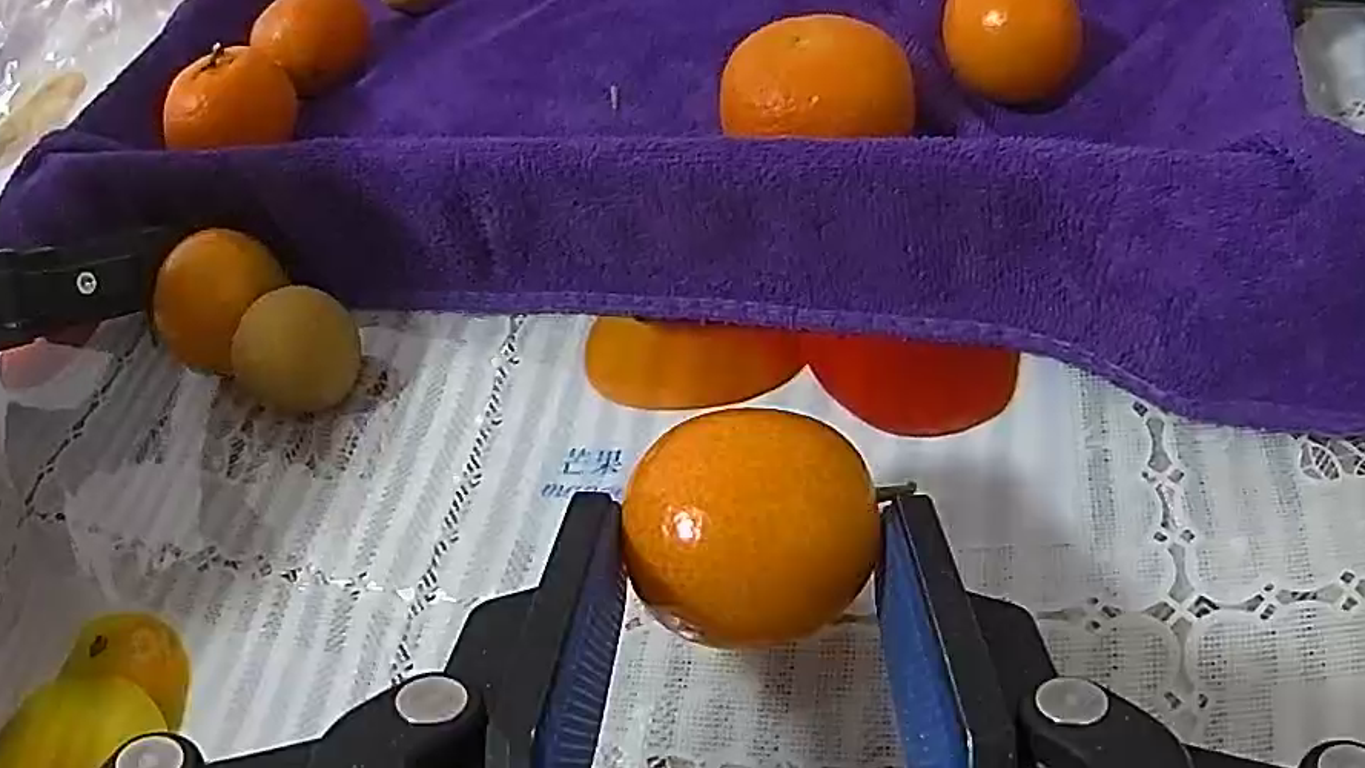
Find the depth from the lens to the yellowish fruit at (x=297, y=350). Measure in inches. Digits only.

7.1

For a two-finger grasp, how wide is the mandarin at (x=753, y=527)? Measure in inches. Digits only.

1.2

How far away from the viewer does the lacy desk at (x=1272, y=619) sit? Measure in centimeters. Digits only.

11.6

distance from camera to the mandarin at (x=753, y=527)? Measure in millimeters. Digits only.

106

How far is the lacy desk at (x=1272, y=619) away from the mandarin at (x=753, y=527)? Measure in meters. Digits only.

0.079

